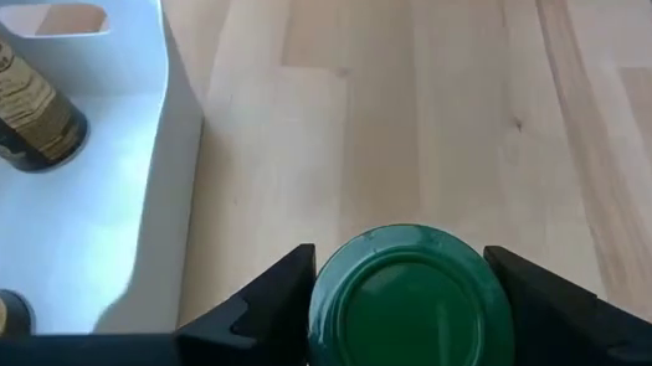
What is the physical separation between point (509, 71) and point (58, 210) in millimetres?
298

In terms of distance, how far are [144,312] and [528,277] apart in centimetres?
15.0

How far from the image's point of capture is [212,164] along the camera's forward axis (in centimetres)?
25.1

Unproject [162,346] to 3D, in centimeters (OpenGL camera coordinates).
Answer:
(-1.5, -1.6, -3.9)

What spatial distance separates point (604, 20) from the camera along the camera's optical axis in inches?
11.50

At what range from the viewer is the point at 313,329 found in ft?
0.27

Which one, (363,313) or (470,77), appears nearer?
(363,313)

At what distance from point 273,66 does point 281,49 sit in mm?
17

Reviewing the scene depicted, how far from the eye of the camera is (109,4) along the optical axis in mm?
219

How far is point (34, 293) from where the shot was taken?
216mm

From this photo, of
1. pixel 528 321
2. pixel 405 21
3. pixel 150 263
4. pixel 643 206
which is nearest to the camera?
pixel 528 321

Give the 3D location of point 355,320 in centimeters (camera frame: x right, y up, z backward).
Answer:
(0.6, -2.8, -8.1)

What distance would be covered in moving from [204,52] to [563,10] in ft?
0.89

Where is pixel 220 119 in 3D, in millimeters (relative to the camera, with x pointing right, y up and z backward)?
(-68, 41, -267)

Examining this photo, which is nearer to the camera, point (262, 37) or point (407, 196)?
point (407, 196)

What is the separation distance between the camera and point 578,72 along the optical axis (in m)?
0.27

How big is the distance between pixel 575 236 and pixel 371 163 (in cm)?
12.2

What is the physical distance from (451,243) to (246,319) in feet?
0.15

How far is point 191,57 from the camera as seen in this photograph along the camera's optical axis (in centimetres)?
29.6

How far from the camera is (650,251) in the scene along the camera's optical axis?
20.6 centimetres

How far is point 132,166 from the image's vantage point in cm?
25.1

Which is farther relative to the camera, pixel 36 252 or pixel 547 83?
pixel 547 83

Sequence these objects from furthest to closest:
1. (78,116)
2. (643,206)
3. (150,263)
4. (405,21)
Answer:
(405,21) > (78,116) > (643,206) > (150,263)
